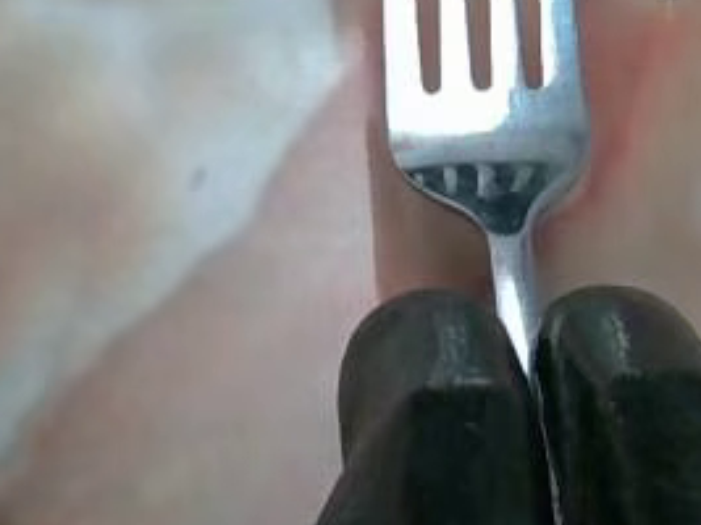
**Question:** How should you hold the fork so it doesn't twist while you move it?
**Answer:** Keep a firm, centred grip on the handle and move slowly so it doesn't rotate between your fingers.

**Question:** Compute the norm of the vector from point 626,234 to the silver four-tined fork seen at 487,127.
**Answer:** A string stretched from point 626,234 to the silver four-tined fork seen at 487,127 would measure 29 mm.

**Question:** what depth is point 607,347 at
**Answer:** The depth at point 607,347 is 80 mm.

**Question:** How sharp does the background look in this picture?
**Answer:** Very blurry and out of focus.

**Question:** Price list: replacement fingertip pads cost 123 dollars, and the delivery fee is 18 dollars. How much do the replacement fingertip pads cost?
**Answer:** The replacement fingertip pads cost 123 dollars.

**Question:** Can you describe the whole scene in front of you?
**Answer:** Your two dark gripper fingers are holding a shiny metal fork by its handle, with the tines pointing away from you. Behind it is a blurred background of pale pink and beige tones, with a whitish area on the left and a reddish patch on the right.

